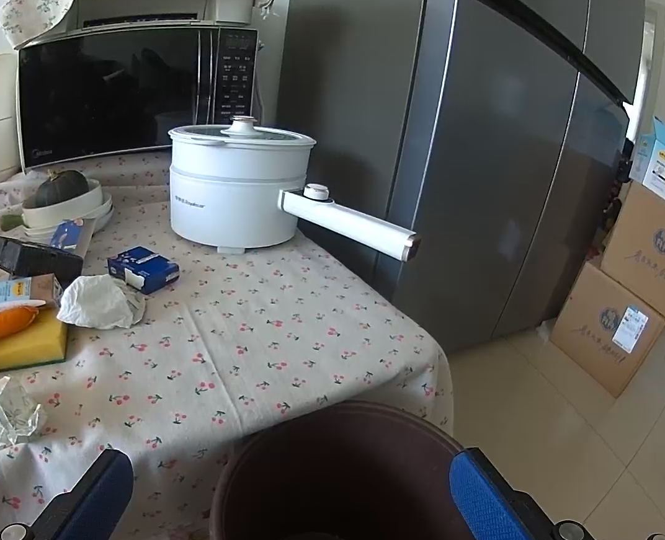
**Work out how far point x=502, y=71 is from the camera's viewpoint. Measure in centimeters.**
54.6 centimeters

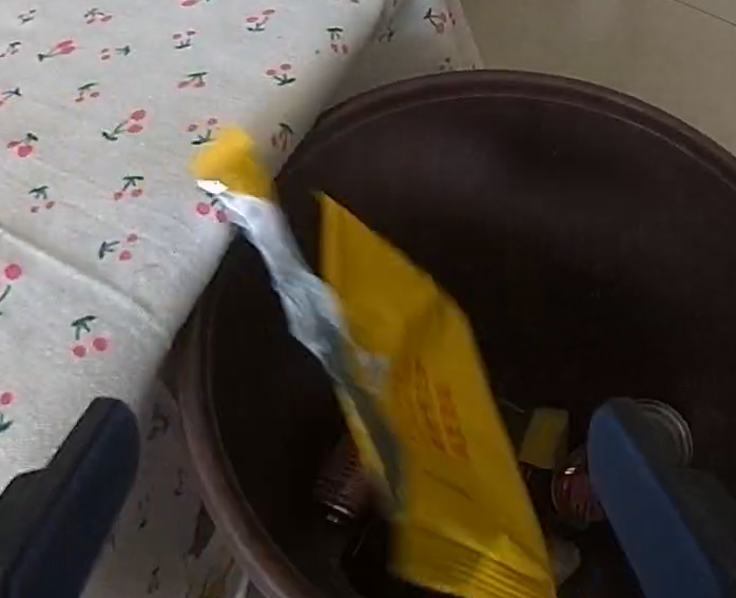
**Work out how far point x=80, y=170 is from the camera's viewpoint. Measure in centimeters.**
20.2 centimeters

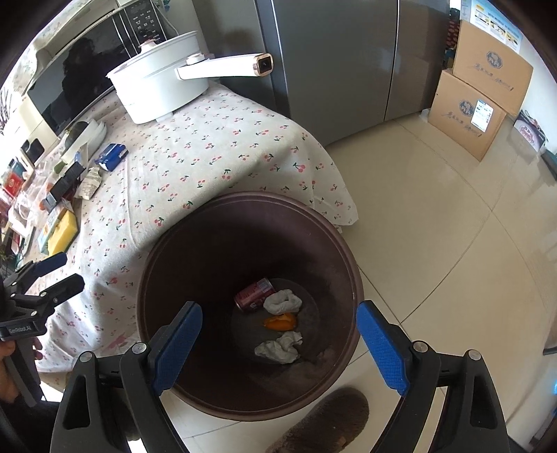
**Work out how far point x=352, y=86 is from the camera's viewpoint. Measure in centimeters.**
45.3 centimeters

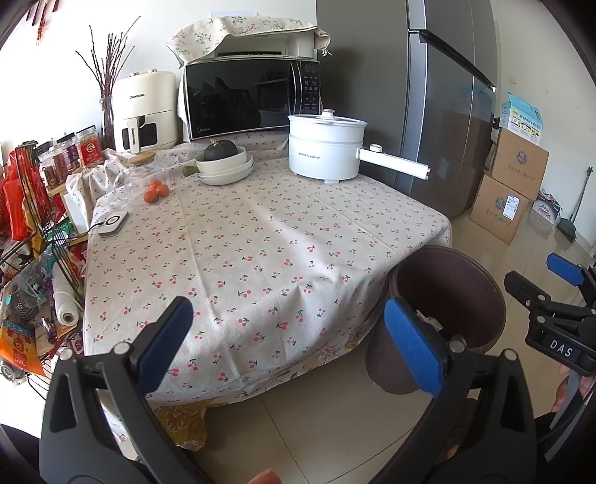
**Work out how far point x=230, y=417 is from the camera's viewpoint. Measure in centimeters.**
38.1 centimeters

